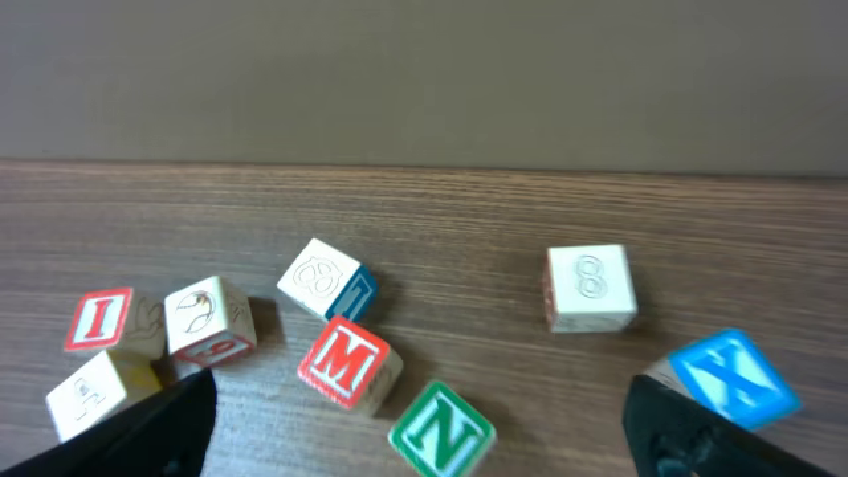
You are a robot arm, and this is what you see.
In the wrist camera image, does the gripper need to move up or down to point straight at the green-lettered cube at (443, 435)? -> Down.
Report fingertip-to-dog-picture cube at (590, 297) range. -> 0.104 meters.
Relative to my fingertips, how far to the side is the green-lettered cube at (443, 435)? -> Right by 0.008 meters.
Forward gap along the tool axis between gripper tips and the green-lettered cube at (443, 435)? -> 0.041 meters.
